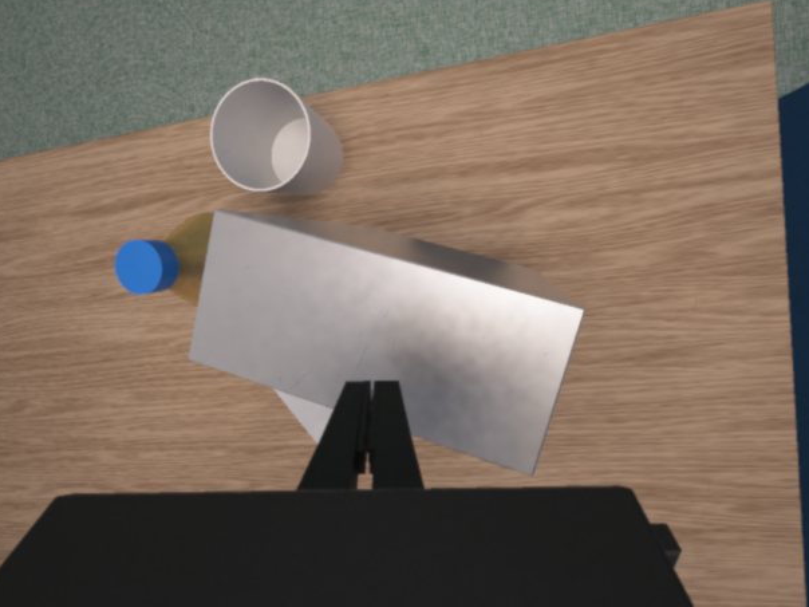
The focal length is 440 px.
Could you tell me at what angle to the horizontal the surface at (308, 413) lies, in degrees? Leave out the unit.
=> 0
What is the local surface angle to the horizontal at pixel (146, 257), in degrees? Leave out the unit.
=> 0
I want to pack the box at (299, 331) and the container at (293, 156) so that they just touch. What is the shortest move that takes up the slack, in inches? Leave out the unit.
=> 2.0
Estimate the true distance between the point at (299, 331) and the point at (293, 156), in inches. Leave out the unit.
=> 11.2
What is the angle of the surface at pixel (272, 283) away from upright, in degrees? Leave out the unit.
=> 90
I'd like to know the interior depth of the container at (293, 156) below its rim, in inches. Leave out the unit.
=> 3.3
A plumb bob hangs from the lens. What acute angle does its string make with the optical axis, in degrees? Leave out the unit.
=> 15
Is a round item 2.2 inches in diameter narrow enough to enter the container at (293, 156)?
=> Yes.
